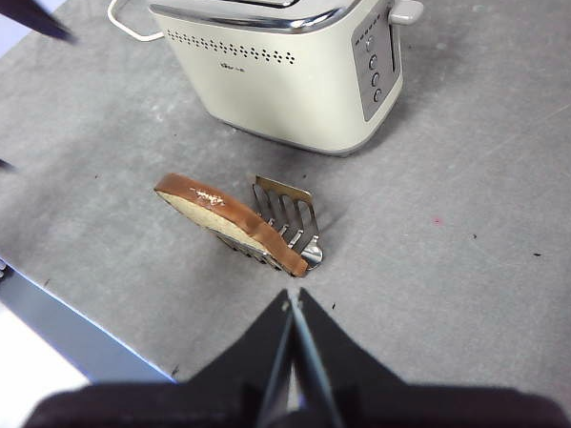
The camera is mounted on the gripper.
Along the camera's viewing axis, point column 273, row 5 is 37.9 centimeters out.
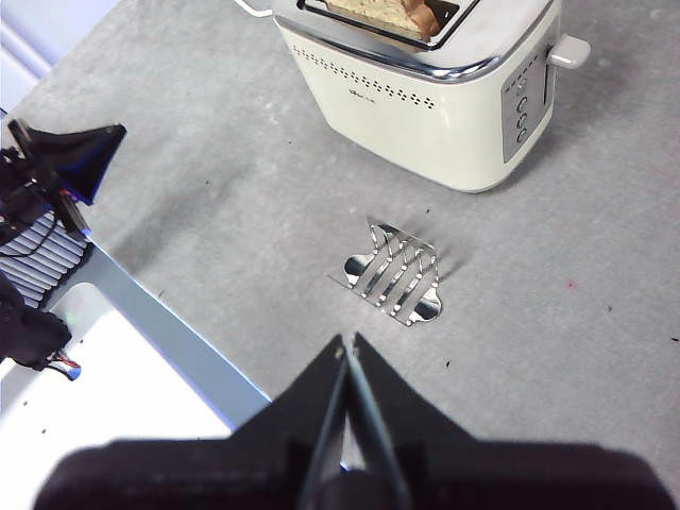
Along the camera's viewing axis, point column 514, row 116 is 41.1 centimeters out.
